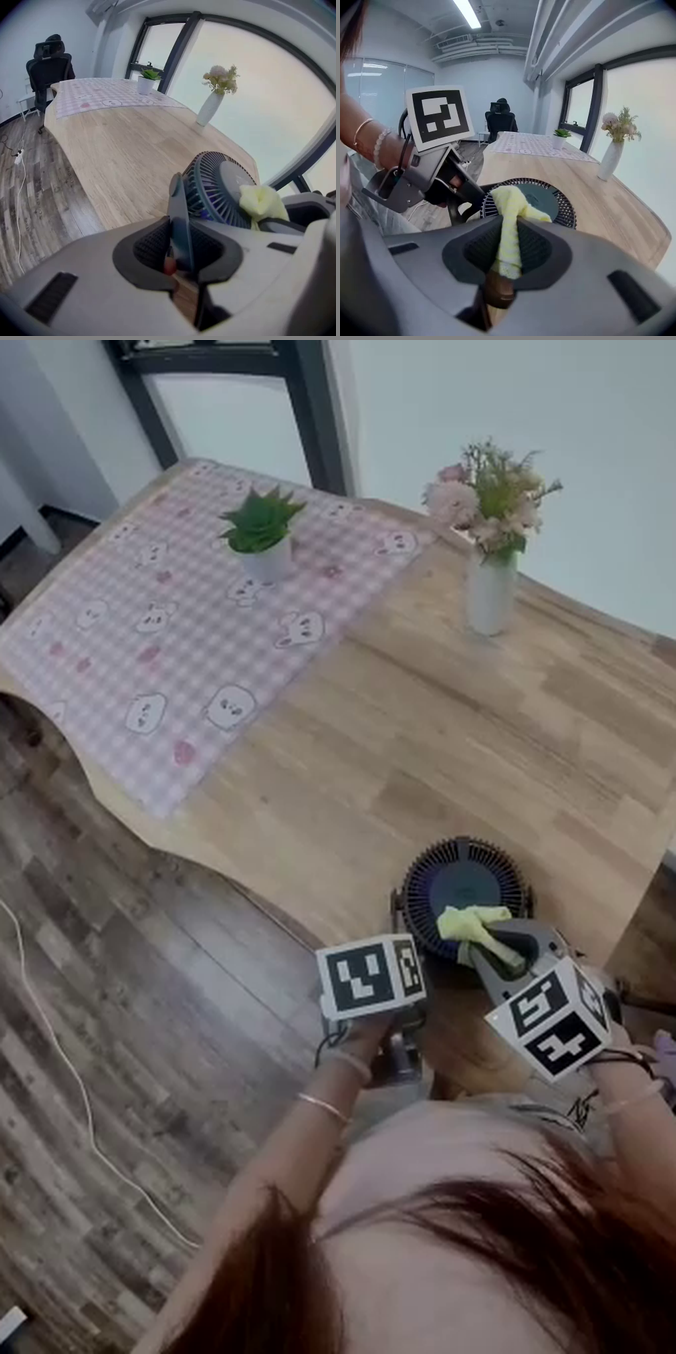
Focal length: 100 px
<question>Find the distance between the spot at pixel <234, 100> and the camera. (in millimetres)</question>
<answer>Approximately 689 mm.</answer>
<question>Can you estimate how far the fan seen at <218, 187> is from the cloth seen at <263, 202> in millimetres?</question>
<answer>Approximately 46 mm.</answer>
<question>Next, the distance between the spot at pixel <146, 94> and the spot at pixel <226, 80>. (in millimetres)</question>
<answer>Approximately 452 mm.</answer>
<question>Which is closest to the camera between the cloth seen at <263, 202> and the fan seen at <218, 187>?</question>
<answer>The cloth.</answer>
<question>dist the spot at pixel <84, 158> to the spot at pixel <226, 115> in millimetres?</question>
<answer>Approximately 1079 mm.</answer>
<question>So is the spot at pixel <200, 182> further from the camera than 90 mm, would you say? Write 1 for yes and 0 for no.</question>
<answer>1</answer>
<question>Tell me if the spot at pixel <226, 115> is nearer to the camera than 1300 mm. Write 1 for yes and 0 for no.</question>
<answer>1</answer>
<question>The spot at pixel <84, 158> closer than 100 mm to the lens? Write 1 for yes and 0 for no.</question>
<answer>0</answer>
